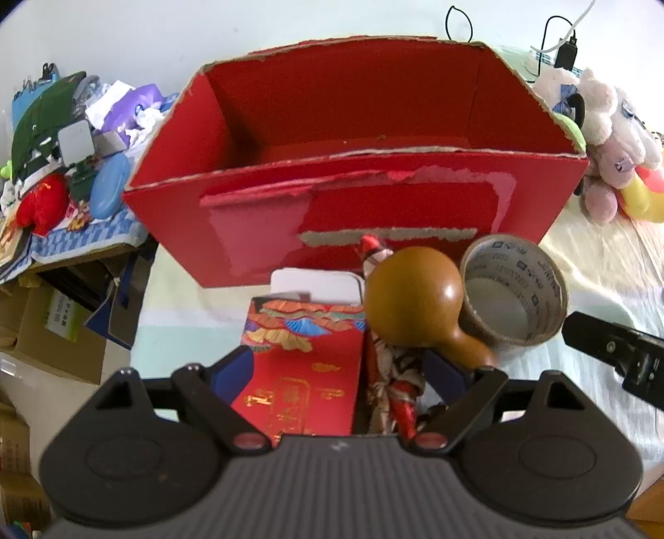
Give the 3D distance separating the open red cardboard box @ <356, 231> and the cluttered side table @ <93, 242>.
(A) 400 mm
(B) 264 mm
(A)
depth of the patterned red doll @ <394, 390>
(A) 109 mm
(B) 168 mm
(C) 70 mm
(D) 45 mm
(B)
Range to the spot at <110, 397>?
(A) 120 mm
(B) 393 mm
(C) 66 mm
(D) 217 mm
(C)
